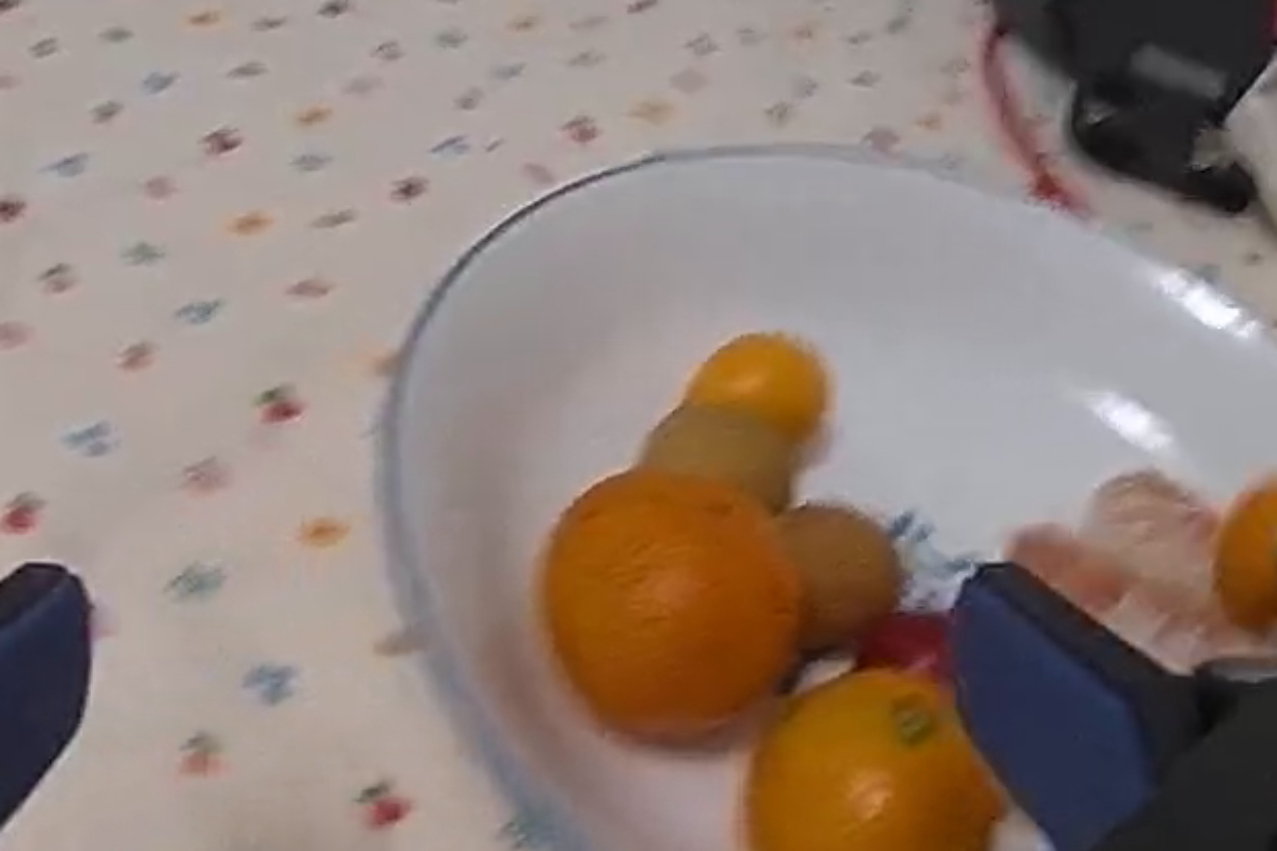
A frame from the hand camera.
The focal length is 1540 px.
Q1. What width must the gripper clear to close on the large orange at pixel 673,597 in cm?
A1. 3.7 cm

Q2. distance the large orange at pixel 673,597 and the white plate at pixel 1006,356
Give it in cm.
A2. 12.7 cm

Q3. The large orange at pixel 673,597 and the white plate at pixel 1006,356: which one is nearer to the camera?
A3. The large orange

